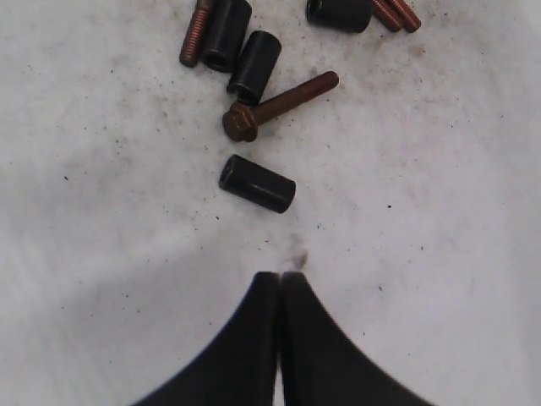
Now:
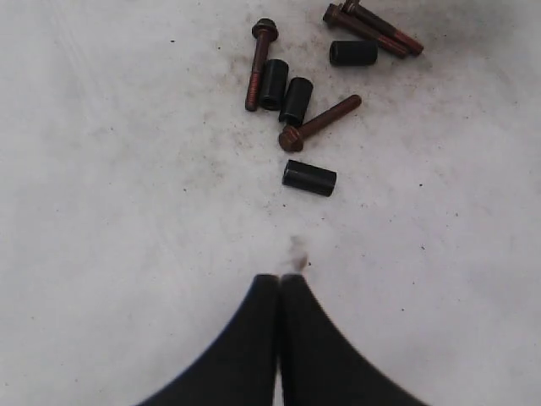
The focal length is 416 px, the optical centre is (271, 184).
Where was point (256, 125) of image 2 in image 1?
[192, 90]
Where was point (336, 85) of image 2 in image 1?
[308, 51]
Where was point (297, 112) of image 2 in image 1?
[254, 85]
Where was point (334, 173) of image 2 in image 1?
[292, 184]
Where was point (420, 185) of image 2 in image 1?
[388, 207]
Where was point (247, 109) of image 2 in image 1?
[182, 62]
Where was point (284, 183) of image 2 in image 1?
[223, 187]
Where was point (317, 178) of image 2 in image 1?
[269, 188]
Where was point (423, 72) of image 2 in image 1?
[412, 56]
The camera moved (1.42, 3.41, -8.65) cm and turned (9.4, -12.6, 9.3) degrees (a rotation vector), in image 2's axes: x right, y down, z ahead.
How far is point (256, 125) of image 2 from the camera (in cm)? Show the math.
In image 1: (192, 90)
Lens distortion: small
With the camera's turn undone = (192, 90) rotated by (-9.4, 12.6, -9.3) degrees = (277, 167)
Disparity in y = 167 − 125 = 42 px
Pixels from centre = 167 − 184 = -17 px
Depth = (focal length × move down − pixels from centre × move ahead) / disparity = (416 × 3.41 − (-17) × (-8.65)) / 42 = (1418.56 − 147.05) / 42 = 1271.51 / 42 = 30.3 cm
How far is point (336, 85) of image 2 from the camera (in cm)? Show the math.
In image 1: (308, 51)
Lens distortion: small
With the camera's turn undone = (308, 51) rotated by (-9.4, 12.6, -9.3) degrees = (383, 108)
Disparity in x = 383 − 336 = 47 px
Pixels from centre = 383 − 271 = 112 px
Depth = (focal length × move right − pixels from centre × move ahead) / disparity = (416 × 1.42 − 112 × (-8.65)) / 47 = (590.72 − (-968.8)) / 47 = 1559.52 / 47 = 33.2 cm
